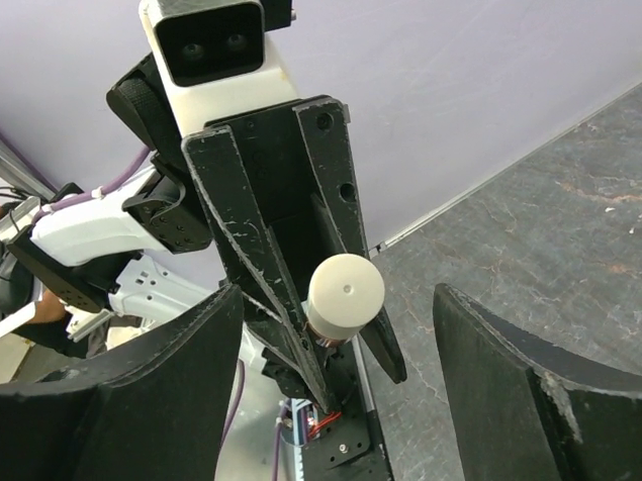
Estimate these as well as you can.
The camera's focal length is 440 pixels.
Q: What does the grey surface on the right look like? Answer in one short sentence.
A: It is dark grey and mottled, with thin lighter and brownish veins like stone.
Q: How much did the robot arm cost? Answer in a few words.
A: Can't tell from the photo.
Q: Need to know if the surface at x=98, y=264 is further from the camera than the surface at x=341, y=377.
A: No.
Q: From the camera, how far is the surface at x=495, y=272? Report lengths in mm.
A: 580
Q: Please compute the straight-line distance between the white cap at x=346, y=289 and the surface at x=495, y=272. Report lengths in mm.
A: 502
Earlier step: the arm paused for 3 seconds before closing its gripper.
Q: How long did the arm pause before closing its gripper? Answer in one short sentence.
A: The arm paused for 3 seconds.
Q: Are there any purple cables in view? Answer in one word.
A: Yes
